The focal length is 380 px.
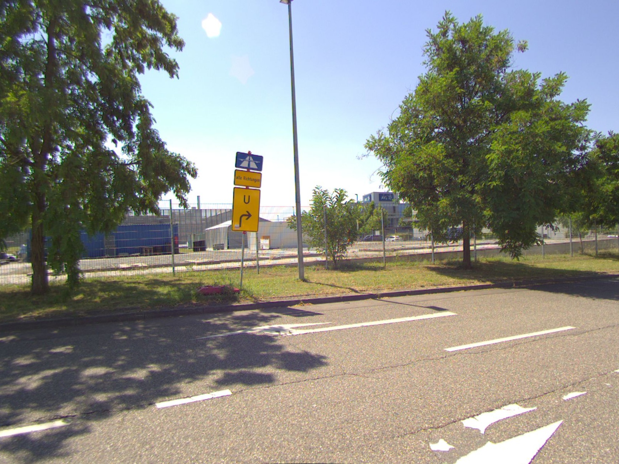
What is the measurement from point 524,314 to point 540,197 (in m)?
5.88

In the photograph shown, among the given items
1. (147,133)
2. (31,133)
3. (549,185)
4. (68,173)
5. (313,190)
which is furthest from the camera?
(313,190)

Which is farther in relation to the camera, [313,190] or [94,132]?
[313,190]

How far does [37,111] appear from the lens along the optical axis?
6.21 meters

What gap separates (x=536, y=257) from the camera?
17.6m

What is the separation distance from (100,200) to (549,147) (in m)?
11.2

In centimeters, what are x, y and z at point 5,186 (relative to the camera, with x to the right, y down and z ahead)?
(-506, -73, 636)

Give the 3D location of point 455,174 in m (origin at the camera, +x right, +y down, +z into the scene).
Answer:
(4.69, -1.76, 12.21)

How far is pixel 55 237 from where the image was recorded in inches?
245

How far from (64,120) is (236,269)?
585 cm

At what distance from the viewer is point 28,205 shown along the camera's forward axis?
6.69 metres

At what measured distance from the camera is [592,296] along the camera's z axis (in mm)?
9168

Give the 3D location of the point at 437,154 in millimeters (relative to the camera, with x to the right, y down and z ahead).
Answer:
(4199, -2431, 12472)

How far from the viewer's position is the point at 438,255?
57.1 ft

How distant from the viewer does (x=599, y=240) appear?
24.1 meters

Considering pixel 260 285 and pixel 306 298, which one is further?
pixel 260 285

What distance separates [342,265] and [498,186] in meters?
5.45

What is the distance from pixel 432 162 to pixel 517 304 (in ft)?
18.9

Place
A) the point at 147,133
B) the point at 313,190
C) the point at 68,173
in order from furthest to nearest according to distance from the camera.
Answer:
the point at 313,190 → the point at 147,133 → the point at 68,173

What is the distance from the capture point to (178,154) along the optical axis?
28.5ft

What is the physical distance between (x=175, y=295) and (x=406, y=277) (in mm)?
6264

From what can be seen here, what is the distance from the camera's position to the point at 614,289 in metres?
10.2

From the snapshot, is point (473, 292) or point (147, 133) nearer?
point (147, 133)
